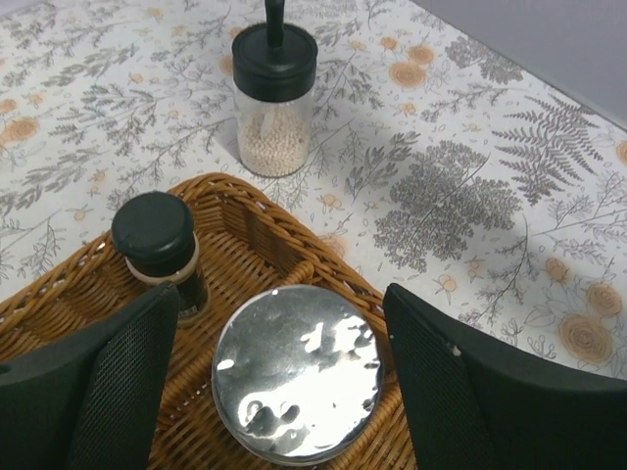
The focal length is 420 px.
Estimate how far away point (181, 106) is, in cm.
41.6
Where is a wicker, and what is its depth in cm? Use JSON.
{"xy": [265, 254], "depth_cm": 31.1}
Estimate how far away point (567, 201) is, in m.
0.38
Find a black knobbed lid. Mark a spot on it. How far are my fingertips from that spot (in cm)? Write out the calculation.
Where the fingertips would meet: pixel (282, 292), depth ~ 14.9 cm
Black knobbed lid: pixel (273, 46), depth ~ 29.2 cm
Ahead = object depth - fingertip depth = 29.2 - 14.9 = 14.3 cm
Right of the fingertips ~ -0.8 cm
Down from the fingertips ~ -15.3 cm
Distance = sqrt(ahead**2 + right**2 + down**2) = sqrt(14.3**2 + (-0.8)**2 + (-15.3)**2) = 21.0 cm
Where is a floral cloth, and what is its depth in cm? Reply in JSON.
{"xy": [487, 198], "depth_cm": 37.4}
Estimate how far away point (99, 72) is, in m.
0.44
